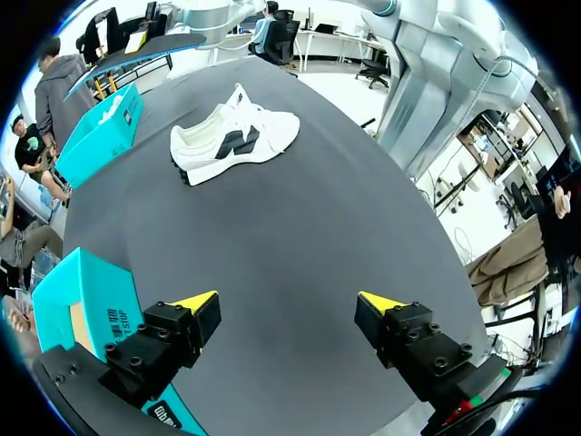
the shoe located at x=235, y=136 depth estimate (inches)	12.7
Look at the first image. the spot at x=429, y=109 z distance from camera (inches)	18.3
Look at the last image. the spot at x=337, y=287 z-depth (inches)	11.4
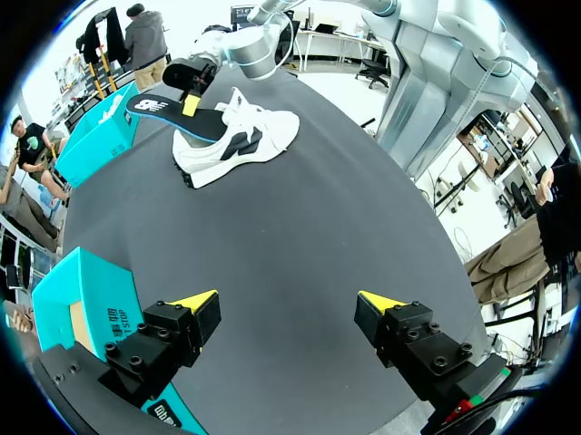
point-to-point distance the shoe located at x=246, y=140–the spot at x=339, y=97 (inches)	90.4
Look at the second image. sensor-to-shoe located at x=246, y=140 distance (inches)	13.5
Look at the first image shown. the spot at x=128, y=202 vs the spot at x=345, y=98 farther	spot at x=345, y=98
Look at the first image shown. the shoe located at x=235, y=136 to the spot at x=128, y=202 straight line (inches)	11.8
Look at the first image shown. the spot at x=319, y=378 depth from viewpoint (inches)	8.7
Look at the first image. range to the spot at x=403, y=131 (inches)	23.7
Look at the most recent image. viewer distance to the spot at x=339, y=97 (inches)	78.4
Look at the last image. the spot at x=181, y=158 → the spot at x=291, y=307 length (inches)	12.8
